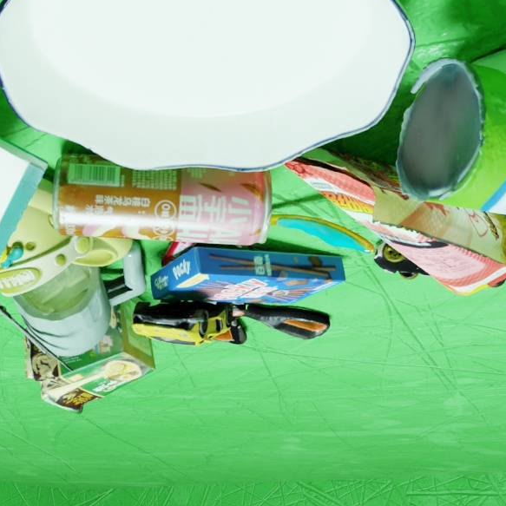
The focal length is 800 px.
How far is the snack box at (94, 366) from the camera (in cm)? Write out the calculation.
Opposite edges: (37, 381), (150, 340)
Actual span ≈ 12.6 cm
Span in pixels = sqrt((150 - 37)^2 + (381 - 340)^2) = 120 px
Distance = focal length * actual span / span in pixels = 800 * 12.6 / 120 = 84.0 cm
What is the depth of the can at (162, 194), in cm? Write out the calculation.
Opposite edges: (53, 192), (271, 208)
Actual span ≈ 15.2 cm
Span in pixels = sqrt((271 - 53)^2 + (208 - 192)^2) = 219 px
Distance = focal length * actual span / span in pixels = 800 * 15.2 / 219 = 55.5 cm
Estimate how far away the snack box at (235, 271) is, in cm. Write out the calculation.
Opposite edges: (155, 272), (342, 282)
Actual span ≈ 16.9 cm
Span in pixels = sqrt((342 - 155)^2 + (282 - 272)^2) = 187 px
Distance = focal length * actual span / span in pixels = 800 * 16.9 / 187 = 72.3 cm
